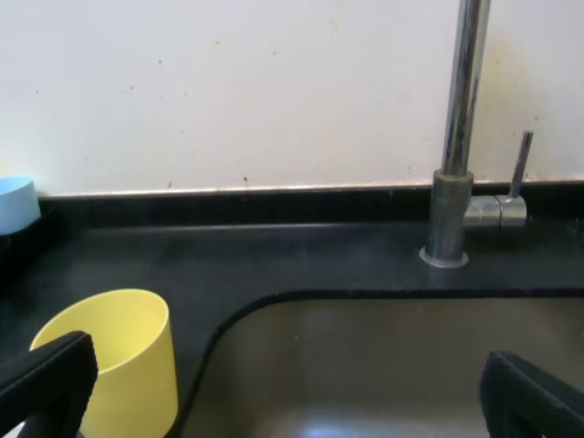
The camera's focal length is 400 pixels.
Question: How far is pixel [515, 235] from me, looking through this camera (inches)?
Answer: About 18.4 inches.

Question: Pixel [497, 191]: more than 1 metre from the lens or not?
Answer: No.

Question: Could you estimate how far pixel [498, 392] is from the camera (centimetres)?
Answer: About 9.0 centimetres.

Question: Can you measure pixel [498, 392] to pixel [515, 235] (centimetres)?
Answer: About 43.4 centimetres.

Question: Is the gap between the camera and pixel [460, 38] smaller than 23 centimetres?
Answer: No.

